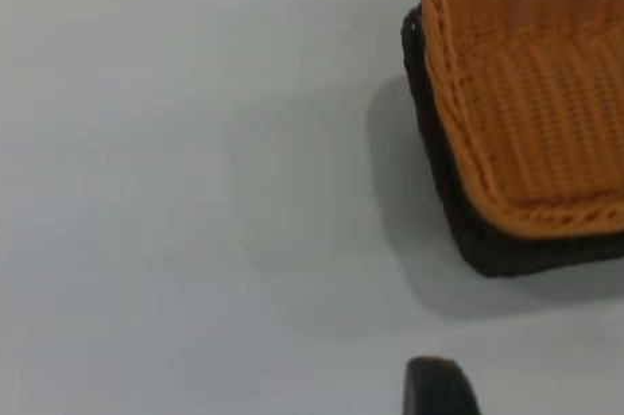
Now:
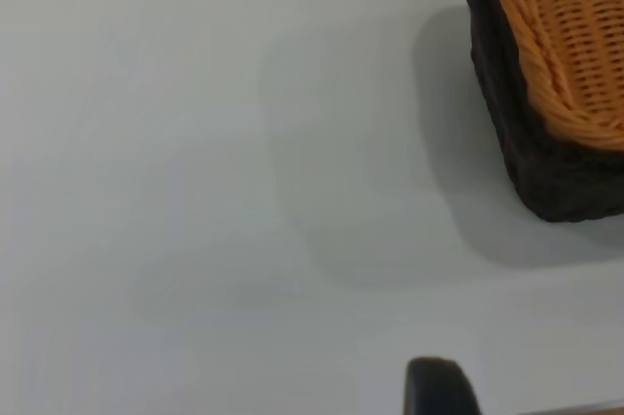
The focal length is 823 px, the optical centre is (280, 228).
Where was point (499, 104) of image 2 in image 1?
[440, 187]
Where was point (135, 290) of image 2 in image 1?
[124, 348]
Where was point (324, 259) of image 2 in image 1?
[291, 316]
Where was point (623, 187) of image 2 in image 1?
[546, 259]
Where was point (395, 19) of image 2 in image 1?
[353, 92]
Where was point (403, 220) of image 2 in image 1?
[361, 279]
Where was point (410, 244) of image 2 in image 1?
[367, 301]
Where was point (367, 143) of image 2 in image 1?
[328, 208]
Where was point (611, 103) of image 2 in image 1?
[539, 179]
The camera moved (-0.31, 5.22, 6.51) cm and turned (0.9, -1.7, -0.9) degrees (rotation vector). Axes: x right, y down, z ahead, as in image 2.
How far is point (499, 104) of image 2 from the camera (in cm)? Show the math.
In image 1: (440, 187)
Lens distortion: small
With the camera's turn undone = (440, 187) rotated by (-0.9, 1.7, 0.9) degrees = (466, 202)
Disparity in y = 202 - 104 = 98 px
Pixels from centre = 202 - 228 = -26 px
Depth = (focal length * move down - pixels from centre * move ahead) / disparity = (823 * 5.22 - (-26) * 6.51) / 98 = (4296.06 - (-169.26)) / 98 = 4465.32 / 98 = 45.6 cm
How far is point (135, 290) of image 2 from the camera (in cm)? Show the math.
In image 1: (124, 348)
Lens distortion: small
With the camera's turn undone = (124, 348) rotated by (-0.9, 1.7, 0.9) degrees = (147, 358)
Disparity in y = 358 - 290 = 68 px
Pixels from centre = 358 - 228 = 130 px
Depth = (focal length * move down - pixels from centre * move ahead) / disparity = (823 * 5.22 - 130 * 6.51) / 68 = (4296.06 - 846.3) / 68 = 3449.76 / 68 = 50.7 cm
